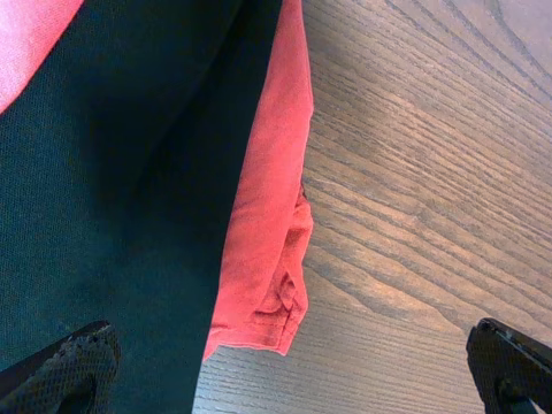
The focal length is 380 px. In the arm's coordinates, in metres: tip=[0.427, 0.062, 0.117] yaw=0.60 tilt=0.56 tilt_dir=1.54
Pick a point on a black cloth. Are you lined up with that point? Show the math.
Black cloth: at (78, 208)
Going straight down, the gripper lands at: (221, 269)
Error right in the picture: about -0.065 m
Error up in the picture: about 0.031 m
Picture right, in the arm's axes = (cos(yaw), sin(yaw)) = (cos(0.60), sin(0.60)) = (0.825, 0.565)
Picture up, in the arm's axes = (-sin(yaw), cos(yaw)) = (-0.565, 0.825)
Move = error right * picture right + error up * picture up = -0.065 * (0.825, 0.565) + 0.031 * (-0.565, 0.825) = (-0.071, -0.011) m
New position = tip + move = (0.427, 0.062) + (-0.071, -0.011) = (0.356, 0.051) m
Distance to move = sqrt((-0.071)^2 + (-0.011)^2) = 0.072 m
Lined up (within 0.02 m)? 0.072 >= 0.02, so no
